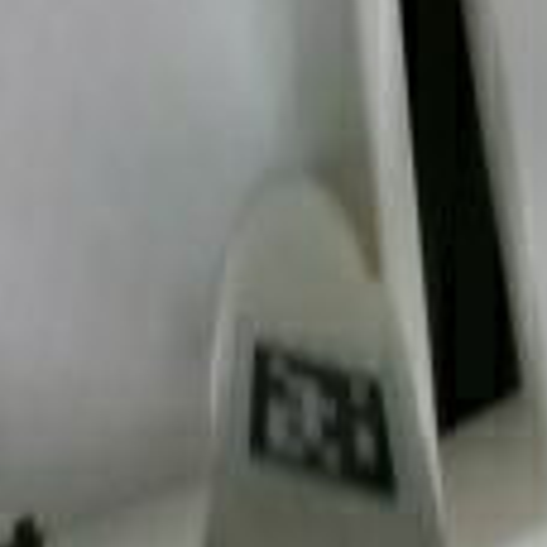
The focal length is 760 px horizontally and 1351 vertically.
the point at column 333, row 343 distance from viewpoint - 0.125 meters
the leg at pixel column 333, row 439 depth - 0.109 meters
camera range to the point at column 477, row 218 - 0.169 meters
